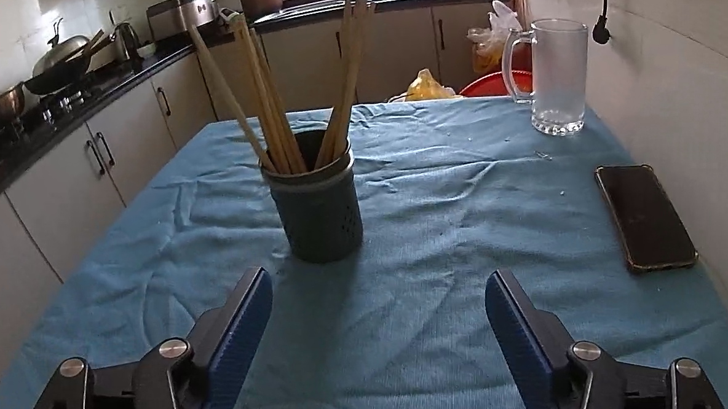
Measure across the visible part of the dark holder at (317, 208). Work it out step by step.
Physical size ≈ 7.0 cm
Edge pixels: (280, 219), (357, 197)
Apparent size = √((357 - 280)² + (219 - 197)²) = 80 px
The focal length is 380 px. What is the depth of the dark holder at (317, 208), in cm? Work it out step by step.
Distance from the camera = focal length × physical size / apparent size = 380 × 7.0 / 80 = 33.2 cm
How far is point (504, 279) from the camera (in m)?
0.105
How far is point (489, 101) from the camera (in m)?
0.603
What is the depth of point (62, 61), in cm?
96.7
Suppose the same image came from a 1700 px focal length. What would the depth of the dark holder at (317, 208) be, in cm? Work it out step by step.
Distance from the camera = focal length × physical size / apparent size = 1700 × 7.0 / 80 = 148.8 cm
